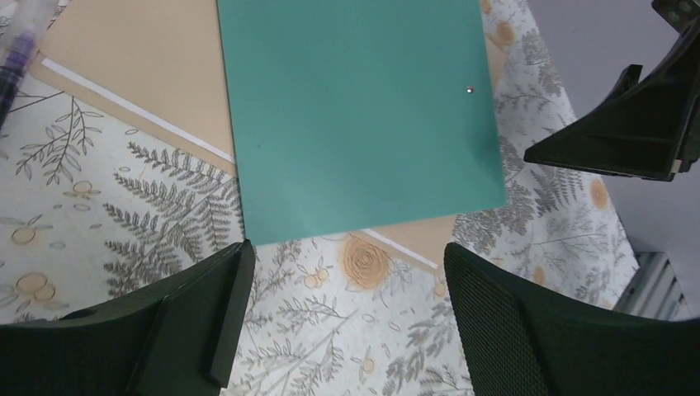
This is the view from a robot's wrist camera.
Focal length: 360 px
sensor-to-pixel (184, 285) distance (centimetres) ... 9
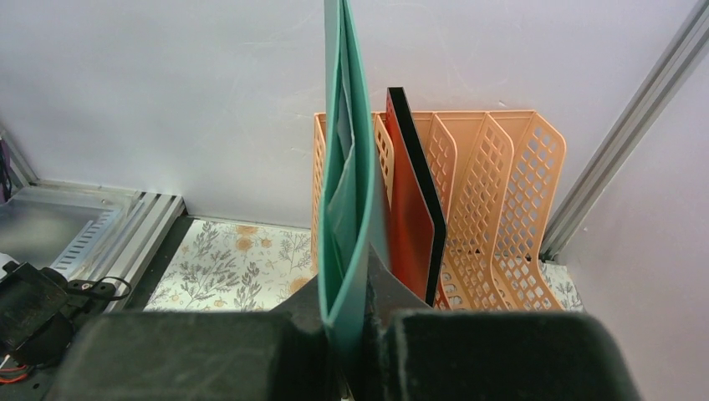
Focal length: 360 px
sensor-to-pixel (417, 94) distance (centimetres) ... 53
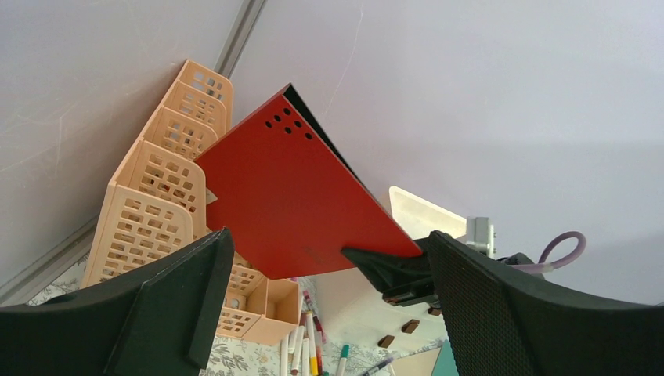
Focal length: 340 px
sensor-to-pixel (343, 251) distance (centimetres) ... 42
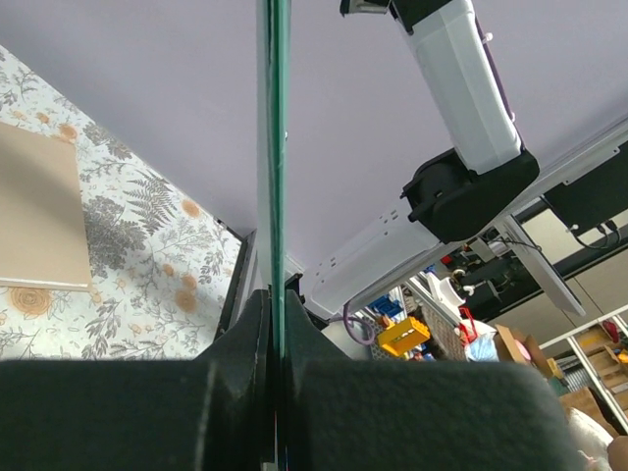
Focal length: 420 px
sensor-to-pixel (485, 43) distance (centimetres) ... 39
